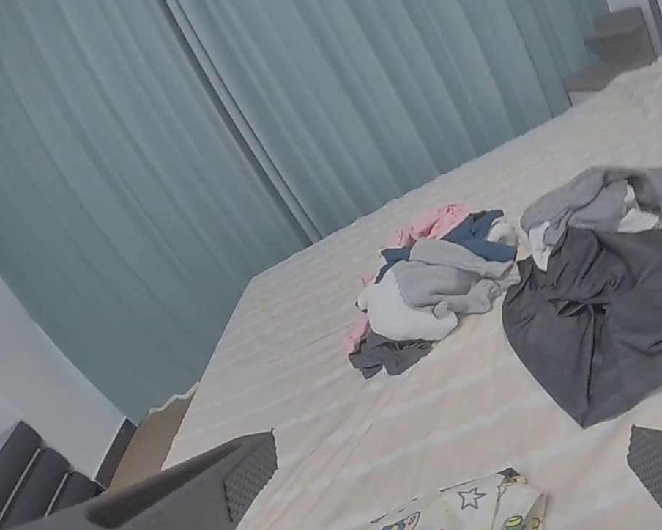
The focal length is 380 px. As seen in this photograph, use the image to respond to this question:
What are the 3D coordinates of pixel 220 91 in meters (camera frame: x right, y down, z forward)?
(-0.476, -0.683, 1.485)

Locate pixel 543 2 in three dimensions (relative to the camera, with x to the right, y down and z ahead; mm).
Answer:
(867, -1175, 1263)

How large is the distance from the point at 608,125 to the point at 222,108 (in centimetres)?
143.2

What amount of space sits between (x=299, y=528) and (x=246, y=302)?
1.00m

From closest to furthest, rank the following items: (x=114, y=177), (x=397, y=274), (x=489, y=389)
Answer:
(x=489, y=389)
(x=397, y=274)
(x=114, y=177)

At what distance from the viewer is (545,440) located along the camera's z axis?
34.6cm

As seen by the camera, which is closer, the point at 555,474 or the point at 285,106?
the point at 555,474

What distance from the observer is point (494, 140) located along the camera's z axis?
5.010 ft

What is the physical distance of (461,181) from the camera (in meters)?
1.17

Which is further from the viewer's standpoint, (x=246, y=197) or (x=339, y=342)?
(x=246, y=197)

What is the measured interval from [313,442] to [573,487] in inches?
15.67

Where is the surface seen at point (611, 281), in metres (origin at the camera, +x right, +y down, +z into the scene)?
(0.348, 0.024, 0.388)

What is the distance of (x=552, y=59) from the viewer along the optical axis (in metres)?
1.38

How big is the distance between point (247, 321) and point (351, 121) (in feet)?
2.90

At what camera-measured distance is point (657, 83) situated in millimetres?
743

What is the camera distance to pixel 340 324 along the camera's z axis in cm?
85.0

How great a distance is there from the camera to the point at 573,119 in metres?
1.04

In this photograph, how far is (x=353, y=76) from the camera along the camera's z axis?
4.744 ft

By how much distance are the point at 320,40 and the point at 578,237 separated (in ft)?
4.33

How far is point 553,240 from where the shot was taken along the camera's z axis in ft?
1.74

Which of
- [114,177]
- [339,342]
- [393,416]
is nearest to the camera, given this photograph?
[393,416]

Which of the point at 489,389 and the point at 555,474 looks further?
the point at 489,389

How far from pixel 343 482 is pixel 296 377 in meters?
0.32
